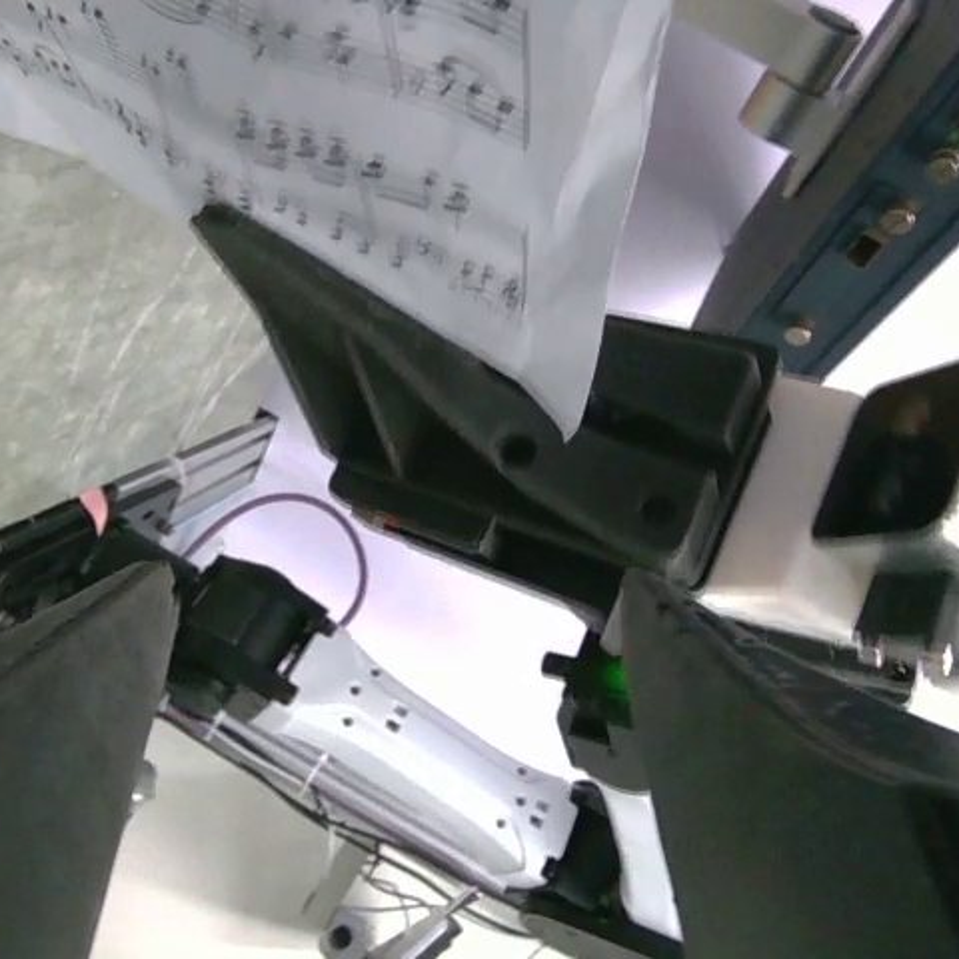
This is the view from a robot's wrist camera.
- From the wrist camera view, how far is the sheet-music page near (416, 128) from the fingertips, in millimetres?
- 75 mm
